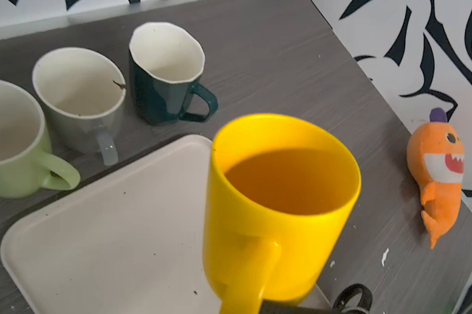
The yellow mug at (292, 231) is at a depth of 13.8 cm.
The teal mug at (166, 62) is approximately 8.1 cm in width.
